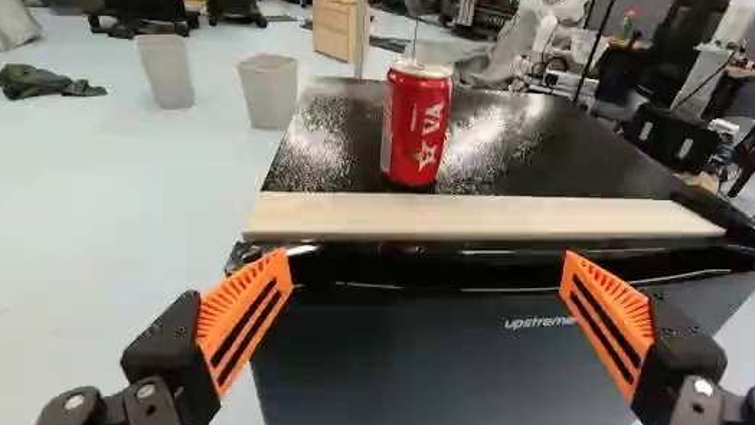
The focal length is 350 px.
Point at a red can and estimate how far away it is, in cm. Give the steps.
Position in the image: (417, 121)
Edges: (409, 187), (421, 63)
Size in the image = √((421 − 409)² + (187 − 63)²) = 125 px
Actual size ≈ 11.2 cm
Distance = focal length × actual size ÷ size in the image = 350 × 11.2 ÷ 125 = 31.4 cm
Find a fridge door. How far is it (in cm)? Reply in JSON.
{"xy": [417, 395], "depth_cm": 32.2}
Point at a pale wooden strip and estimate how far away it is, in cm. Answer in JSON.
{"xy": [489, 215], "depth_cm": 30.5}
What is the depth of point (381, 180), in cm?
33.5
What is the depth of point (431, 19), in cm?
697.0
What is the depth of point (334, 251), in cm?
26.1
